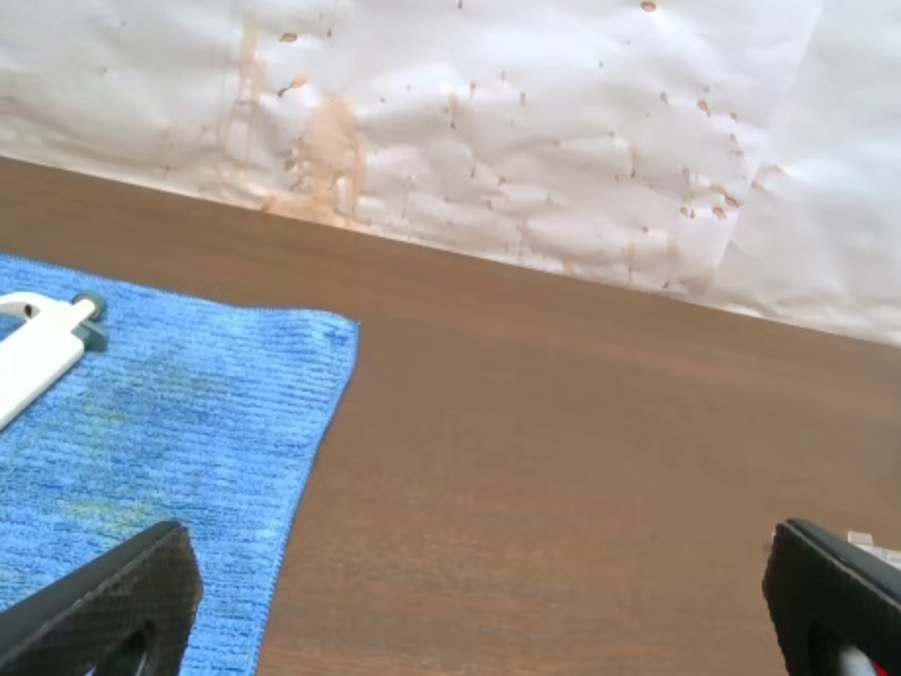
**Question:** does the blue cloth at pixel [173, 432] fall within 40 cm of gripper tips
A) No
B) Yes
**Answer:** B) Yes

